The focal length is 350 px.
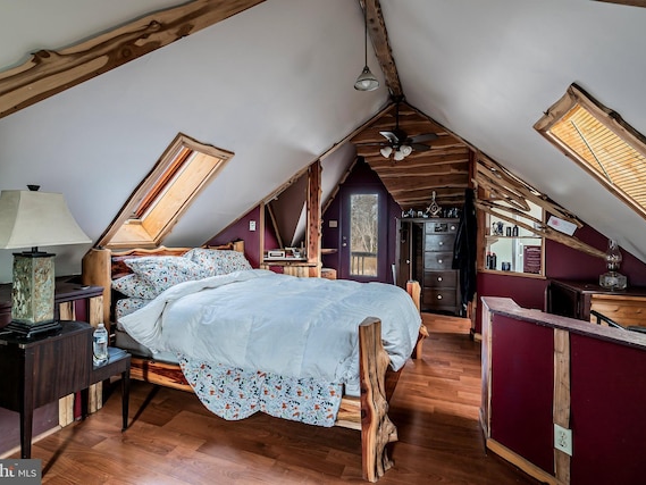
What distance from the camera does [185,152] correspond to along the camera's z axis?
3.33 meters

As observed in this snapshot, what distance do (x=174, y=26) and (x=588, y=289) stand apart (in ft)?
12.1

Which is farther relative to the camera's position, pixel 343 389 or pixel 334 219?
pixel 334 219

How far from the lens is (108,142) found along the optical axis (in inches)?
88.6

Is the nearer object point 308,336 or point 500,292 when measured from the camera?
point 308,336

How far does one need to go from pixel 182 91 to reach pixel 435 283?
435 centimetres

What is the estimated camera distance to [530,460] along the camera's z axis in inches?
70.7

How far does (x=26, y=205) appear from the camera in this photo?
167cm

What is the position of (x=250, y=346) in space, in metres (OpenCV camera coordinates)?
(-0.44, 0.63, 2.13)

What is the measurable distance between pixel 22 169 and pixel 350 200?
5281 mm

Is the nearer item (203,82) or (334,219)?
(203,82)

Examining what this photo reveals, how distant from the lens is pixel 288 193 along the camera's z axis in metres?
5.64

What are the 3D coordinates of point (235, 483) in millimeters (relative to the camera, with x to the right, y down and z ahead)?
(-450, 1239, 1806)

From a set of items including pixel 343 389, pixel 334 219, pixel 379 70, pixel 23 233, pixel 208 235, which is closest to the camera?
pixel 23 233

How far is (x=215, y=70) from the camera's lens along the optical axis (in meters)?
2.28

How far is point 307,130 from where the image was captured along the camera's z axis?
376 cm

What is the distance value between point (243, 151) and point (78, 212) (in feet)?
4.75

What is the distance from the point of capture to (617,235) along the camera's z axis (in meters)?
3.09

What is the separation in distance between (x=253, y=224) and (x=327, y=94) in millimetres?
2031

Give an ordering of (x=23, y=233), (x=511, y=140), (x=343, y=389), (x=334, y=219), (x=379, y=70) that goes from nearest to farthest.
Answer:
(x=23, y=233), (x=343, y=389), (x=511, y=140), (x=379, y=70), (x=334, y=219)

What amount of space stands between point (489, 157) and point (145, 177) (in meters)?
3.56

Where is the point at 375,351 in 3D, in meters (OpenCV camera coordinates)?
(0.28, 0.59, 1.89)

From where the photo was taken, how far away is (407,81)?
3729mm
